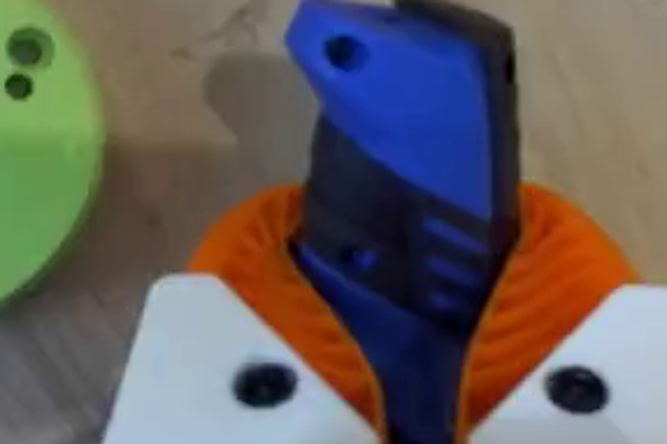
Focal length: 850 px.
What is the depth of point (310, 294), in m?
0.167
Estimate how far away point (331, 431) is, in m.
0.133
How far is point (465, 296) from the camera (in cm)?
17.6
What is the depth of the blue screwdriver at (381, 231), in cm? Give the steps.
Physical span ≈ 4.5 cm
Opposite edges: (298, 232), (516, 230)
Span in pixels = √((516 - 298)² + (232 - 230)²) = 218 px
Depth = focal length × physical span / span in pixels = 850 × 4.5 / 218 = 17.5 cm
